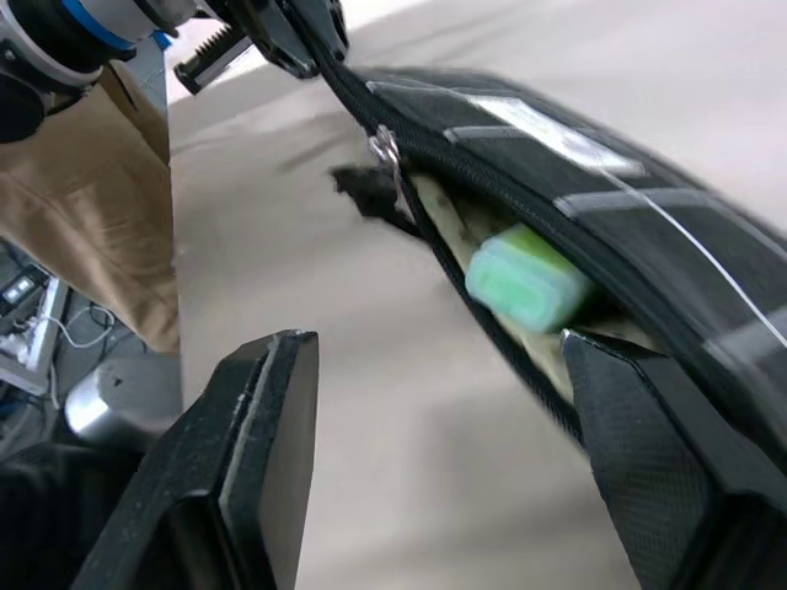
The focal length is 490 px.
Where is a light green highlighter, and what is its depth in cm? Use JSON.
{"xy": [518, 275], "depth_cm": 10.6}
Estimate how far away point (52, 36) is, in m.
0.265
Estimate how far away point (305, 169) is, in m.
0.289
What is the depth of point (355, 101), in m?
0.148
